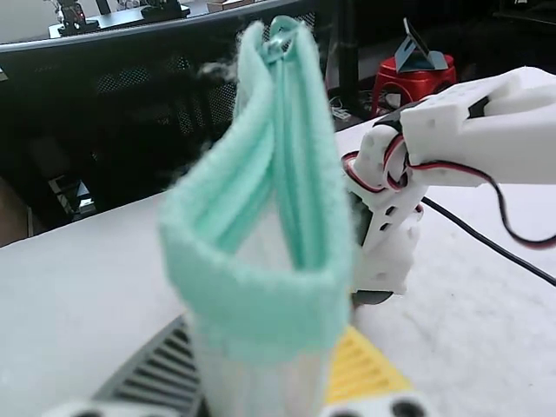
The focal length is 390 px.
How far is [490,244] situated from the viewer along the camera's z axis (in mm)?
359

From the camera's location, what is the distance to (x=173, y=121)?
0.603 metres

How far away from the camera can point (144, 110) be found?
569 millimetres

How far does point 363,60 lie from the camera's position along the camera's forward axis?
2.287 m

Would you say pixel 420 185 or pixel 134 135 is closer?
pixel 420 185

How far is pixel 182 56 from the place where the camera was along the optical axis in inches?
20.47

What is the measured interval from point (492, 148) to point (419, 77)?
1739mm

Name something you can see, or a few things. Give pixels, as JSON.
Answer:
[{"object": "pouch", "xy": [261, 261]}]

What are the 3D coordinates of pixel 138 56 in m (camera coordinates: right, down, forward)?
(-0.174, -0.192, 0.491)

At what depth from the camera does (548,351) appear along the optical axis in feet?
0.892

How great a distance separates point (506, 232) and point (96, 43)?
48.1 cm

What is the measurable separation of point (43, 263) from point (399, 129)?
399 millimetres

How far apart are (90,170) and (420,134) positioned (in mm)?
573

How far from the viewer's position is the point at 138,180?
2.174 feet

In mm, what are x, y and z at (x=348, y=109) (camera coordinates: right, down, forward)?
(426, -610, 2357)

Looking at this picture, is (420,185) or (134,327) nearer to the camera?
(420,185)

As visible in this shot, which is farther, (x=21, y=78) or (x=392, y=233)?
(x=21, y=78)

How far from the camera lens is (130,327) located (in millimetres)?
342
